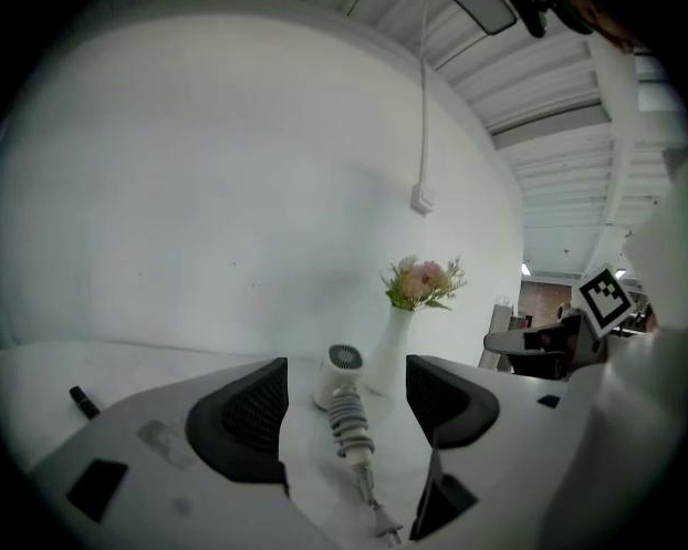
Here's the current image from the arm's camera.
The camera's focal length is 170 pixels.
Pixel (x=378, y=362): less than 60 cm from camera? Write 1 for yes and 0 for no.
1
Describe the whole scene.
A gripper with black, textured fingertips reaches over a white table towards a small white device with a round dark grille and a coiled grey cord. Behind the device is a white vase of flowers against a plain white wall, and a dark pen-like object lies to the left. On the right, a room opens up under a white ribbed ceiling, with a black and white square marker in view.
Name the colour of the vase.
The vase is white.
Report the depth value at the hair dryer at (x=345, y=414). In centimeters, please.
That's 17.0 cm.
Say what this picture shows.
It shows a wide-angle view from a gripper facing a tabletop with a small corded appliance and a vase of flowers.
Is pixel (x=285, y=218) more distant from the camera than 20 cm? Write 1 for yes and 0 for no.
1
Is it pixel (x=337, y=173) or pixel (x=219, y=348) that's farther from the camera?
Pixel (x=337, y=173) is farther.
